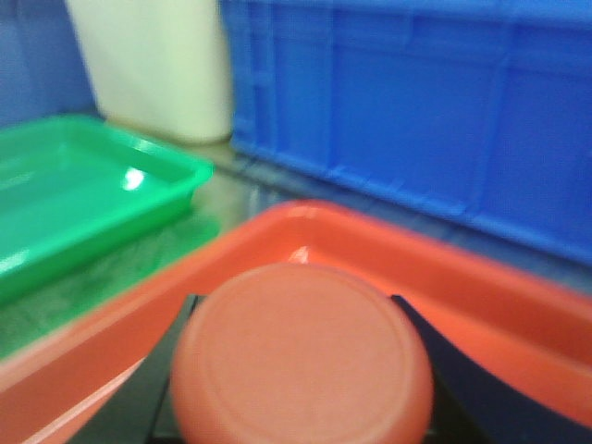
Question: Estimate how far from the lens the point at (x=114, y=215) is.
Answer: Maybe 32.5 centimeters.

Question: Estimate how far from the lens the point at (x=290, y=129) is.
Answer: Maybe 45.1 centimeters.

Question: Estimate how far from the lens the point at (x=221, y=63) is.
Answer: Maybe 49.3 centimeters.

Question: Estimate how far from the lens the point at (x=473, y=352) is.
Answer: Maybe 25.5 centimeters.

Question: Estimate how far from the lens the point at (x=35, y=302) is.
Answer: Maybe 29.0 centimeters.

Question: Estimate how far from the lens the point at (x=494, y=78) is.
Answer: Maybe 31.8 centimeters.

